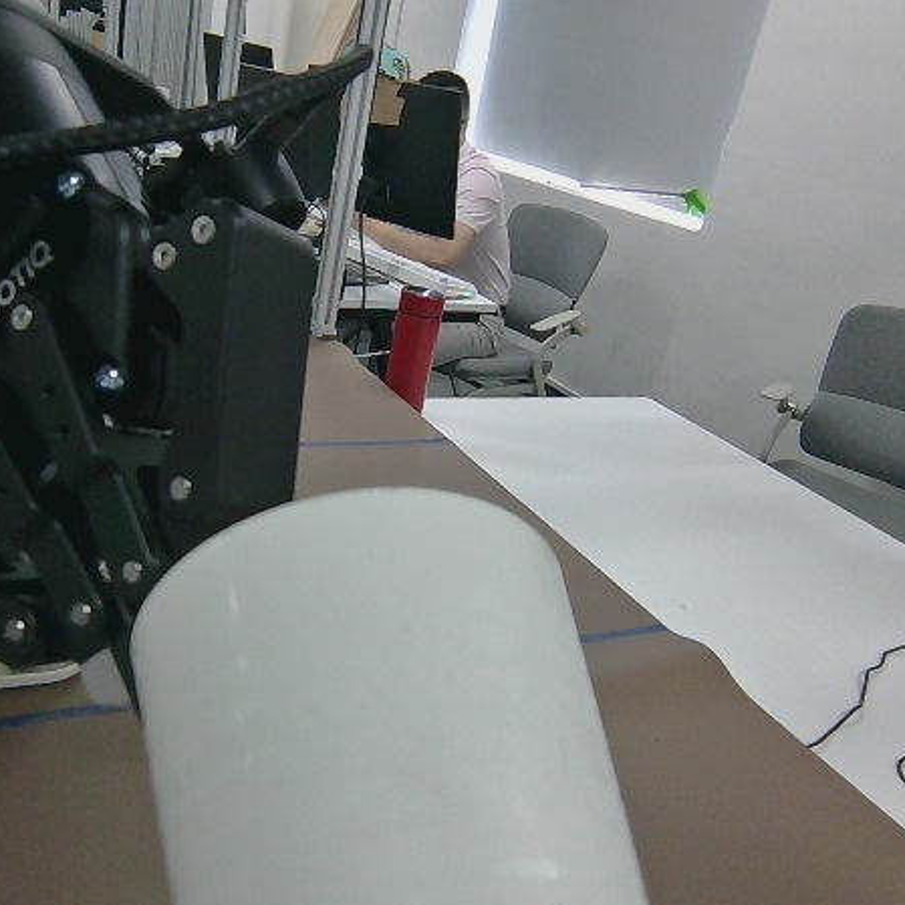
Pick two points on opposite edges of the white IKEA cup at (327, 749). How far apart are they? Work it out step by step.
Actual span ~ 6.8 cm
Opposite edges: (152, 779), (593, 705)
Apparent span = sqrt((593 - 152)**2 + (779 - 705)**2) = 447 px
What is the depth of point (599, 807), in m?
0.131
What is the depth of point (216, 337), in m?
0.181
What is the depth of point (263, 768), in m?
0.127
